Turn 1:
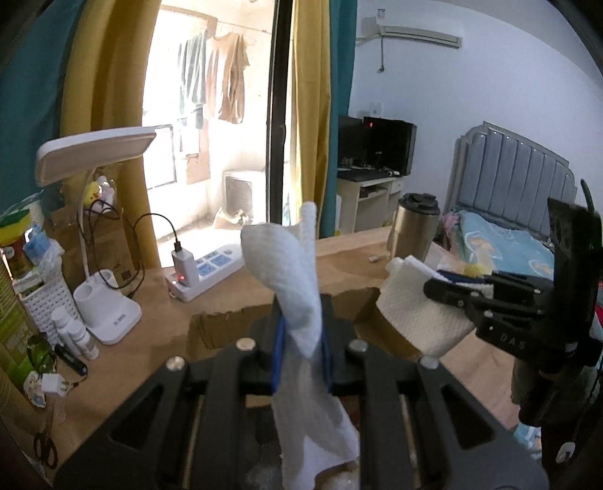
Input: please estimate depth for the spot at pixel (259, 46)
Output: 4.1 feet
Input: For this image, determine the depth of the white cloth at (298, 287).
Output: 0.3 feet
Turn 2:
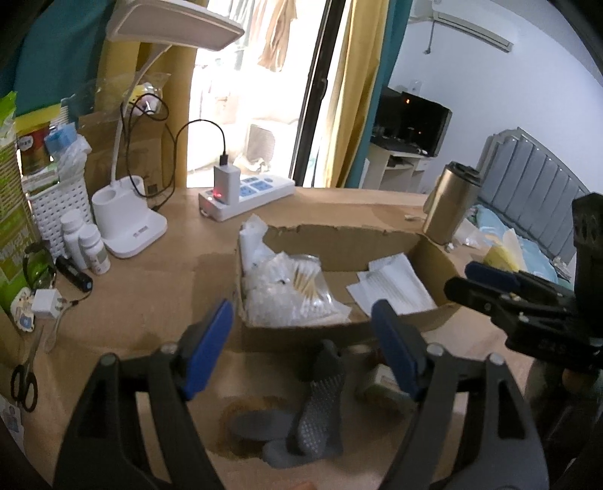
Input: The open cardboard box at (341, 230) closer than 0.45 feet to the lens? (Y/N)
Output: N
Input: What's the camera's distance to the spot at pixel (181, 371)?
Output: 0.2 feet
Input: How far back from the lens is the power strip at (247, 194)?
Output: 1.3 feet
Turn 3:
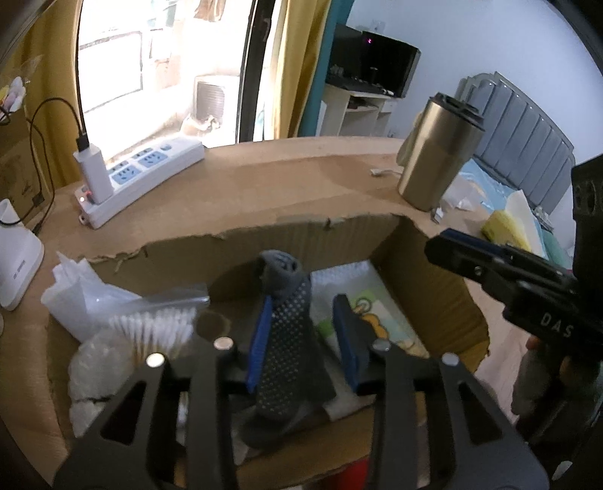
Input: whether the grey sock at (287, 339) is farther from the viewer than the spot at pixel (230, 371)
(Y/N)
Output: Y
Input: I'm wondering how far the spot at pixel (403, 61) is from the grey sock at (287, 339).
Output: 6.0 feet
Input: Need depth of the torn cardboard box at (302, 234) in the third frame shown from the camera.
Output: 0.5 feet
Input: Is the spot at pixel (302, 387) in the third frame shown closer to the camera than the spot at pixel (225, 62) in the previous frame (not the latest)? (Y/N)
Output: Y
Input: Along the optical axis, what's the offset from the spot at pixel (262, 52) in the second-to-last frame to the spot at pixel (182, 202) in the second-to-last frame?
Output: -2.6 feet
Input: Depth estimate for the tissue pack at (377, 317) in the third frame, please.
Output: 0.5 feet
